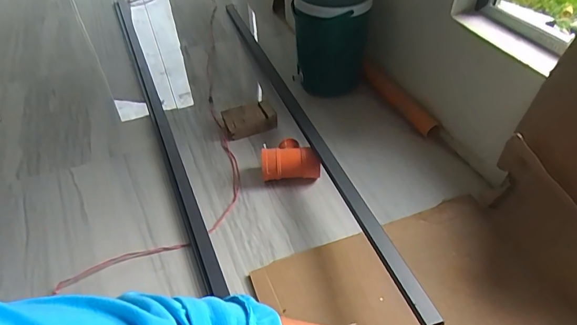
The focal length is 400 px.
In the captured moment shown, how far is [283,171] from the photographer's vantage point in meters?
1.075

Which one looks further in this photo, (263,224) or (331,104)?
(331,104)

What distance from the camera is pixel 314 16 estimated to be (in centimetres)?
119.4

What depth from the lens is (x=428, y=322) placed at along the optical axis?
0.671 meters

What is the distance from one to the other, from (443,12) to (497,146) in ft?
1.269

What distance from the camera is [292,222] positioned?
102.4cm

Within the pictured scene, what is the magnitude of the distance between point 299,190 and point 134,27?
1301 mm

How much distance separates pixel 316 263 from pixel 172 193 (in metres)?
0.520

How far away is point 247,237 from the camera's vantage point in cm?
98.5

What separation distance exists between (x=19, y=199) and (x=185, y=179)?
47.8cm

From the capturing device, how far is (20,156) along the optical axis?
122.2 cm

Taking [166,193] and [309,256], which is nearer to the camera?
[309,256]

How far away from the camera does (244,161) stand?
48.08 inches

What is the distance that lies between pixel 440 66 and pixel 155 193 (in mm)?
928

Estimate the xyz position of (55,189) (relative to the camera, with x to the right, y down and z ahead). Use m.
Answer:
(-0.666, 0.077, 1.139)

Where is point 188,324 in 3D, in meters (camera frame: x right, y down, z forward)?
(-0.065, 0.106, 0.262)

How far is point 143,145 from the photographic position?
4.117 feet

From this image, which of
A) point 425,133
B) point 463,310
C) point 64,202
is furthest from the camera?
point 425,133

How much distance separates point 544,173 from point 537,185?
0.031 m

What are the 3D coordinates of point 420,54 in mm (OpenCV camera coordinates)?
(393, -322, 1188)

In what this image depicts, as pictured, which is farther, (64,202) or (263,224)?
(64,202)

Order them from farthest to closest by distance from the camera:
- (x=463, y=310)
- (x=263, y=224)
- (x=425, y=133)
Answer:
(x=425, y=133)
(x=263, y=224)
(x=463, y=310)

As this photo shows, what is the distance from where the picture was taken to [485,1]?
3.357 feet
